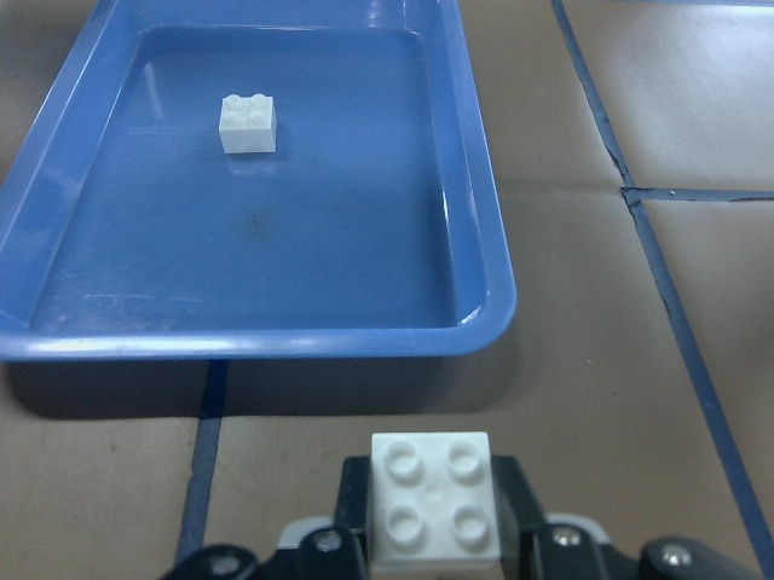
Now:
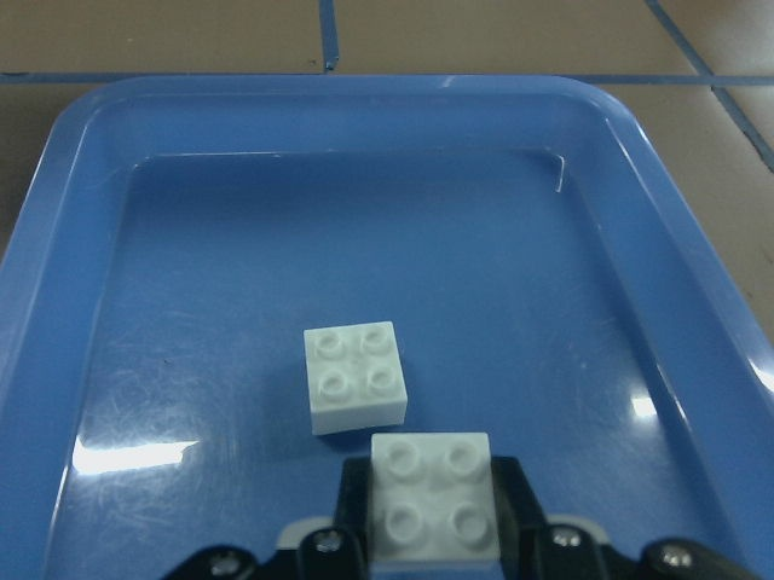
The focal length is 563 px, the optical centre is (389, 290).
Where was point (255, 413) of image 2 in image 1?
[195, 143]
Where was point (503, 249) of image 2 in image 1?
[361, 80]
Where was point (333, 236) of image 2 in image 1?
[258, 69]
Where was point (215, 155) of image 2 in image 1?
[195, 26]
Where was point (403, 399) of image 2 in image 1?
[268, 128]
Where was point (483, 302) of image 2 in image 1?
[339, 104]
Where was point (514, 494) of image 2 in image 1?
on the gripper
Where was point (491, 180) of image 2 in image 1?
[367, 45]
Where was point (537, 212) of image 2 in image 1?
[391, 62]
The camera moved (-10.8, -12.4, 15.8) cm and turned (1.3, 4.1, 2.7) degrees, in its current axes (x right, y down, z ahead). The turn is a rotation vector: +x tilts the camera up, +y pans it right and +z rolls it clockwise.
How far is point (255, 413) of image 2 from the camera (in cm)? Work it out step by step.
Same point in image 1: (195, 143)
Lens distortion: small
Without the rotation = (195, 143) rotated by (-1.3, -4.1, -2.7) degrees = (143, 163)
Shift in y = 163 - 413 = -250 px
Pixels from centre = 163 - 290 = -127 px
Depth = (focal length * move down - pixels from centre * move ahead) / shift = (563 * (-12.4) - (-127) * 15.8) / (-250) = (-6981.2 - (-2006.6)) / (-250) = -4974.6 / (-250) = 19.9 cm
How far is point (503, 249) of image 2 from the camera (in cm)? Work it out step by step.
Same point in image 1: (361, 80)
Lens distortion: small
Without the rotation = (361, 80) rotated by (-1.3, -4.1, -2.7) degrees = (311, 96)
Shift in x = 311 - 503 = -192 px
Pixels from centre = 311 - 389 = -78 px
Depth = (focal length * move right - pixels from centre * move ahead) / shift = (563 * (-10.8) - (-78) * 15.8) / (-192) = (-6080.4 - (-1232.4)) / (-192) = -4848 / (-192) = 25.2 cm
